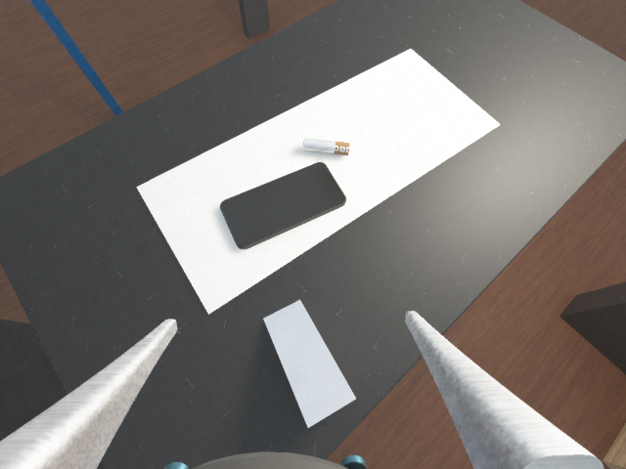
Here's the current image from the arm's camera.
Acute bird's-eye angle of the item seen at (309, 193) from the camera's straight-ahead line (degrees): 59
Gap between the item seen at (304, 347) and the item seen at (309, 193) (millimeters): 85
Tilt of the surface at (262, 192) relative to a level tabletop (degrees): 0
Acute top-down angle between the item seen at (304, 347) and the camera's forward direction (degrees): 31
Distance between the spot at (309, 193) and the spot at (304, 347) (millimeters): 194
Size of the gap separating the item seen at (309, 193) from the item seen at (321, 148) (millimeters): 17
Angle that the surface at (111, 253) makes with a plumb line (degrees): 90
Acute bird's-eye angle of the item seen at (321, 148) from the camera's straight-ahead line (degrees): 87
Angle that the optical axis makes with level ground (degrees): 67
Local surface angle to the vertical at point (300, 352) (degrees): 61
